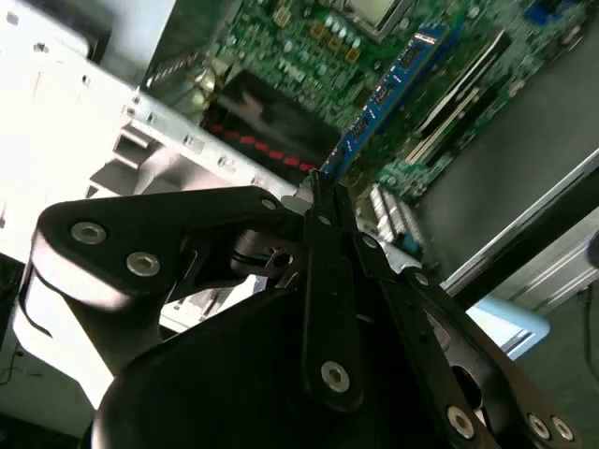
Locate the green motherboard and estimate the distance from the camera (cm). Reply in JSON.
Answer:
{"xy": [309, 38], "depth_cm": 31.9}

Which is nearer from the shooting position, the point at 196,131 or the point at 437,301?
the point at 437,301

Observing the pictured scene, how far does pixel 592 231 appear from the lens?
1.384 feet

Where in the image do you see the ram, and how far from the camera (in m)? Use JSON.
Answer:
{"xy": [386, 94], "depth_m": 0.158}

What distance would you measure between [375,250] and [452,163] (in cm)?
28.6

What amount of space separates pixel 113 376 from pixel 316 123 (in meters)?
0.246

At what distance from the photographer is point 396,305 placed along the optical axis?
9.3 centimetres

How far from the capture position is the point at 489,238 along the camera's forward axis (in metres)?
0.245

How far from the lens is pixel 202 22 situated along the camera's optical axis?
265mm

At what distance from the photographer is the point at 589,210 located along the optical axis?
219 millimetres

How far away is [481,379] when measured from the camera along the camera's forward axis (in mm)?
98

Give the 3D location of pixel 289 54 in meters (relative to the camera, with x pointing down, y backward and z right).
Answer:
(-0.147, -0.326, -0.008)

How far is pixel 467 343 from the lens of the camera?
0.103 meters

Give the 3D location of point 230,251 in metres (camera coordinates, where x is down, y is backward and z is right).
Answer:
(0.009, -0.110, -0.020)

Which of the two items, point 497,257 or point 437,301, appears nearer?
point 437,301

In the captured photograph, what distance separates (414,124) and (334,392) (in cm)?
26.5

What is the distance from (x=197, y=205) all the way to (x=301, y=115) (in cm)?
19.9

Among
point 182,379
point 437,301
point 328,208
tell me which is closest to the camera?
point 182,379

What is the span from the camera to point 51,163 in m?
0.408
